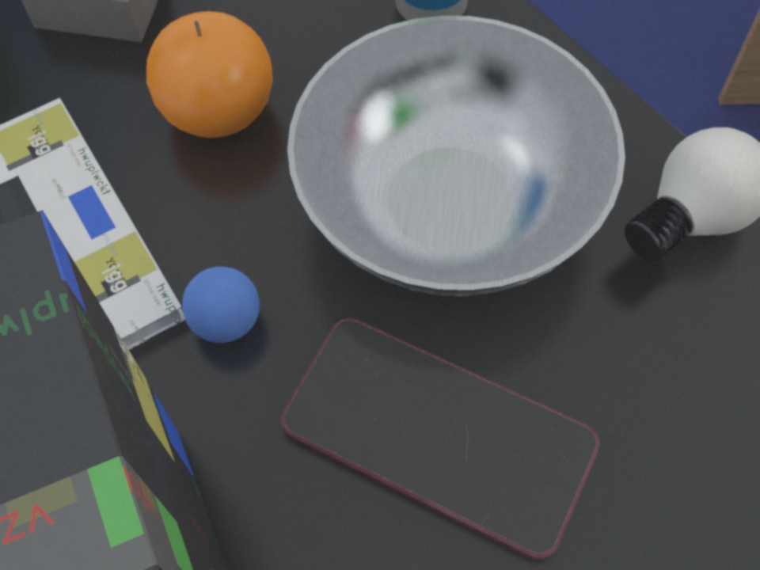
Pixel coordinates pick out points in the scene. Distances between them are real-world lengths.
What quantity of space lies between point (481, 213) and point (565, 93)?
8.2cm

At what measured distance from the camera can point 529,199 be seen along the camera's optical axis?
1.785 ft

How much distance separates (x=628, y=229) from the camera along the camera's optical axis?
50.6 centimetres

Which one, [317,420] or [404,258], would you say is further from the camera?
[404,258]

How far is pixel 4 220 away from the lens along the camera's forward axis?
0.532 metres

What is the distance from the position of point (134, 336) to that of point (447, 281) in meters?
0.169

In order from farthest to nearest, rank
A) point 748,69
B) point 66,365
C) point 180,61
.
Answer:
1. point 748,69
2. point 180,61
3. point 66,365

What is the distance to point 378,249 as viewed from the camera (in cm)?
52.2

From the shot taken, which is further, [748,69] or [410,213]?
[748,69]

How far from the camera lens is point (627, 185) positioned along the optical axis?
55.4 cm

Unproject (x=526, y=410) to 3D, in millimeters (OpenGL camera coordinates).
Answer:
(74, -63, -482)

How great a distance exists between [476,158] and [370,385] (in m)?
0.157

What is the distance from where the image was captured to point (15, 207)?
0.537 metres

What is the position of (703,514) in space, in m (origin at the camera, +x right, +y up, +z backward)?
(0.157, -0.112, -0.464)

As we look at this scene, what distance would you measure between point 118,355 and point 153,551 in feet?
0.380

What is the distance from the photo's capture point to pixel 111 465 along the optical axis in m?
0.263

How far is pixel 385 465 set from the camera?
470 millimetres
